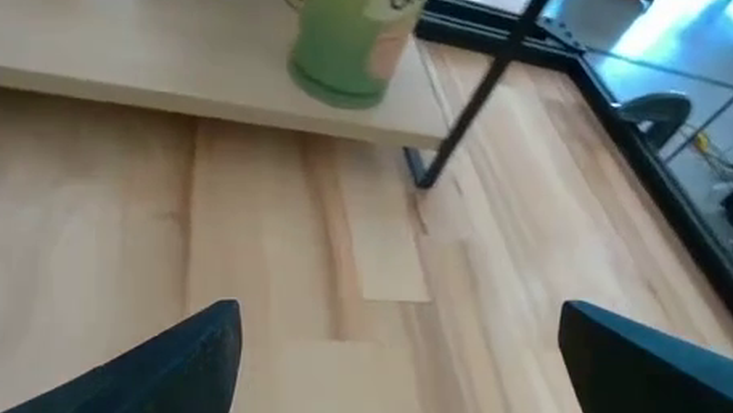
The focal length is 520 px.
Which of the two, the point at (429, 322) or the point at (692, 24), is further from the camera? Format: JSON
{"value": "point at (692, 24)"}
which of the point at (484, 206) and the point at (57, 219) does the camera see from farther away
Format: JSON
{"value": "point at (484, 206)"}
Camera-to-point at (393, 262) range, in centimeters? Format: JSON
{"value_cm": 31.4}
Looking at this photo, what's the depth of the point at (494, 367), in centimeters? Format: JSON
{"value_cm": 28.6}
